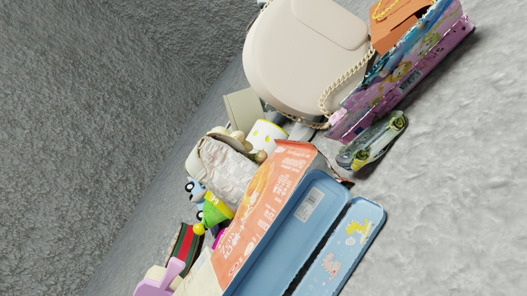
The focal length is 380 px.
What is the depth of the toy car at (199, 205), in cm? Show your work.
Edges: (188, 176), (213, 236)
Real size: about 14.9 cm
Apparent size = sqrt((213 - 188)^2 + (236 - 176)^2) = 65 px
Distance from the camera = focal length * real size / apparent size = 380 * 14.9 / 65 = 87.1 cm
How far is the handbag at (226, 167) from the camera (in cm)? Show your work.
Edges: (196, 144), (247, 186)
Real size: about 12.1 cm
Apparent size = sqrt((247 - 196)^2 + (186 - 144)^2) = 66 px
Distance from the camera = focal length * real size / apparent size = 380 * 12.1 / 66 = 69.7 cm
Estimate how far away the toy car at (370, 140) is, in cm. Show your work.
Edges: (340, 166), (405, 117)
Real size: about 10.5 cm
Apparent size = sqrt((405 - 340)^2 + (166 - 117)^2) = 81 px
Distance from the camera = focal length * real size / apparent size = 380 * 10.5 / 81 = 49.3 cm
